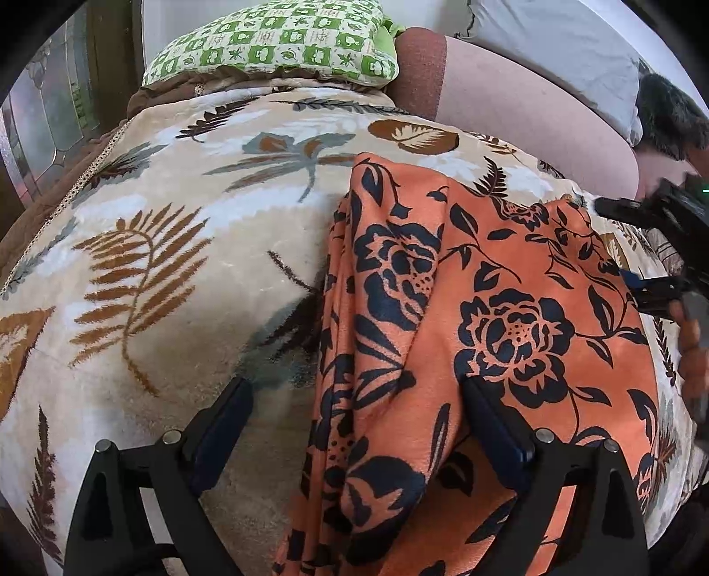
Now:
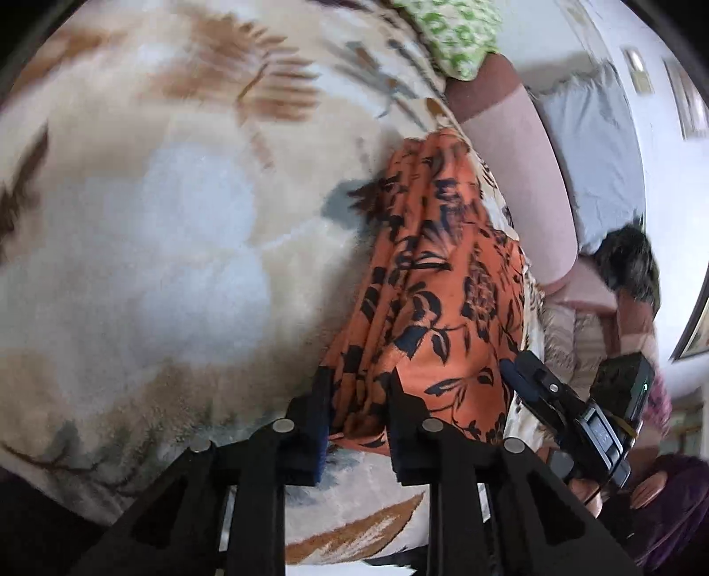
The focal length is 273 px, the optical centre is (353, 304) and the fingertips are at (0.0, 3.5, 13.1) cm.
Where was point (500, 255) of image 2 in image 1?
[545, 241]
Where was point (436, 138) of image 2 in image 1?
[351, 180]
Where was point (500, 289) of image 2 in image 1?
[562, 292]
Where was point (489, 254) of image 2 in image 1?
[520, 259]
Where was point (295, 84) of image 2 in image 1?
[180, 254]
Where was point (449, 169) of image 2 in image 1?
[365, 213]
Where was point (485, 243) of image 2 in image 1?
[507, 249]
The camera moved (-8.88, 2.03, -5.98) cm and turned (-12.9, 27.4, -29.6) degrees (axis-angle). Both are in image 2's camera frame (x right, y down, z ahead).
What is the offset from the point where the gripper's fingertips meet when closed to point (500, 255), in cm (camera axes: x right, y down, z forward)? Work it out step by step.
In image 1: (545, 241)
Lens distortion: significant, but it mostly cancels in the depth
With the camera's turn undone = (545, 241) rotated by (12.9, -27.4, 29.6) degrees = (416, 253)
Parallax in x = 416 − 500 = -84 px
Pixels from centre = 416 − 353 = 63 px
Depth = (focal length × move right − pixels from centre × move ahead) / parallax = (273 × (-8.88) − 63 × (-5.98)) / (-84) = (-2424.24 − (-376.74)) / (-84) = -2047.5 / (-84) = 24.4 cm
Right of the camera ≈ 15.0 cm
Down from the camera ≈ -4.9 cm
Offset = (right, down, depth) − fingertips = (15.0, -4.9, 24.4) − (0.0, 3.5, 13.1) = (15.0, -8.4, 11.3) cm
Is that point where the fingertips would close? no
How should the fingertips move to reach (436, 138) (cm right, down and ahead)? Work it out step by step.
In image 1: (351, 180)
Lens distortion: too large to triangulate
Depth ≈ 18.0 cm
Right of the camera ≈ 6.6 cm
Down from the camera ≈ -13.2 cm
Offset = (right, down, depth) − fingertips = (6.6, -13.2, 18.0) − (0.0, 3.5, 13.1) = (6.6, -16.7, 4.9) cm
Is that point where the fingertips would close? no
